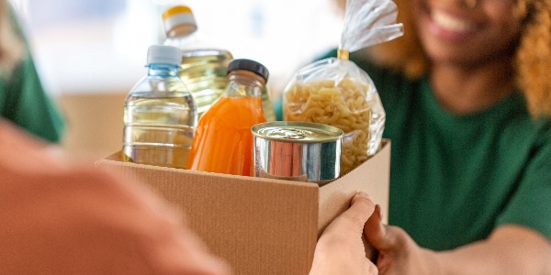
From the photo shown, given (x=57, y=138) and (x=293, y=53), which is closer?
(x=57, y=138)

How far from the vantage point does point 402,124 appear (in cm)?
142

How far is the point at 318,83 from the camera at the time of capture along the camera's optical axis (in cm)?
79

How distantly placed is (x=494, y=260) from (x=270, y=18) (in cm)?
183

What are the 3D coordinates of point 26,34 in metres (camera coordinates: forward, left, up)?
(1.62, 0.69, 0.29)

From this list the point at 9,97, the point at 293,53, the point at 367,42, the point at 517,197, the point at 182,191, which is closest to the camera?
the point at 182,191

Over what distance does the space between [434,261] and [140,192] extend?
2.54 ft

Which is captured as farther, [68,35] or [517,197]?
[68,35]

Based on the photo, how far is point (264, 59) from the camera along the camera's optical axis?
2746mm

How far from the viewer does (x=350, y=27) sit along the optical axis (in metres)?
0.87

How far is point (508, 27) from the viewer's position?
1285 millimetres

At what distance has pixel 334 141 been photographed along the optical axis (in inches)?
25.9

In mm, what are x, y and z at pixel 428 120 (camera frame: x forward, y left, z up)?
(1402, -368, 41)

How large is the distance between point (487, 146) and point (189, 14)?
804mm

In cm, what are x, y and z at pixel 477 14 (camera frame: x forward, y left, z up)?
(126, -44, 27)

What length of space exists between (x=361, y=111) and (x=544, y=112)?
0.71 metres

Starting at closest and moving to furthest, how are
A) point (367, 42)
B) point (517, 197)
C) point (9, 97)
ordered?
point (367, 42)
point (517, 197)
point (9, 97)

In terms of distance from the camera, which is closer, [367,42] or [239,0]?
[367,42]

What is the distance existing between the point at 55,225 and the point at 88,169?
29mm

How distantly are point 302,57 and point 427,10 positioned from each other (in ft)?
4.41

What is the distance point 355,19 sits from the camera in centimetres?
87

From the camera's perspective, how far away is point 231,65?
29.4 inches

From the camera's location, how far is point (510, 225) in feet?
3.96
